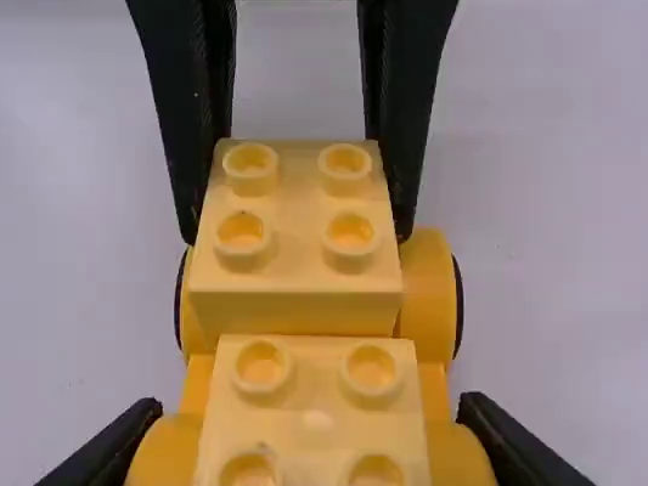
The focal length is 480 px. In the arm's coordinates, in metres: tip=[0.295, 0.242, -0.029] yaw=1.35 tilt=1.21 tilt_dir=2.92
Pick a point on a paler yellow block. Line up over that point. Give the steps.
Paler yellow block: pixel (314, 438)
Going straight down, the gripper lands at: (315, 423)
Gap right in the picture ≈ 0.000 m
Gap up in the picture ≈ -0.014 m
Picture right, in the arm's axes = (cos(yaw), sin(yaw)) = (cos(1.35), sin(1.35)) = (0.219, 0.976)
Picture up, in the arm's axes = (-sin(yaw), cos(yaw)) = (-0.976, 0.219)
Move = gap right × picture right + gap up × picture up = 0.000 × (0.219, 0.976) + (-0.014) × (-0.976, 0.219) = (0.014, -0.003) m
New position = tip + move = (0.295, 0.242) + (0.014, -0.003) = (0.309, 0.239) m
Distance to move = √(0.014² + (-0.003)²) = 0.014 m
Lined up before the move (within 0.02 m)? 0.014 < 0.02, so yes
